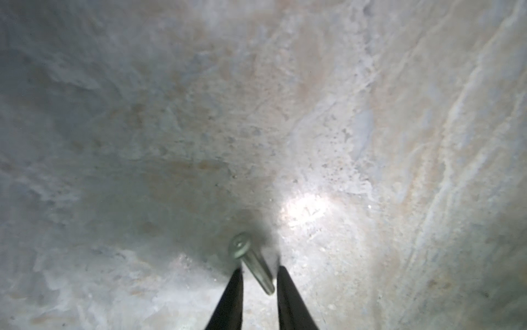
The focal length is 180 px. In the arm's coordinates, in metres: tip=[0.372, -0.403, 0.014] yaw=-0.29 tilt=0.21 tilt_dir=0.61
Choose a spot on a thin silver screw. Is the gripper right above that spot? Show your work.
Thin silver screw: pixel (252, 264)
Spot straight below the gripper: (261, 271)
Offset right in the image ~ -0.004 m
Offset up in the image ~ 0.007 m
Image right, in the arm's axes = (cos(yaw), sin(yaw)) = (cos(-0.29), sin(-0.29)) = (0.958, -0.286)
Image up, in the arm's axes = (-sin(yaw), cos(yaw)) = (0.286, 0.958)
Move = offset right * image right + offset up * image up = -0.004 * (0.958, -0.286) + 0.007 * (0.286, 0.958) = (-0.002, 0.008) m
Target = tip + move = (0.372, -0.403) + (-0.002, 0.008) = (0.370, -0.395) m
Distance to move = sqrt((-0.002)**2 + 0.008**2) = 0.008 m
Lined up (within 0.02 m)? 0.008 < 0.02, so yes
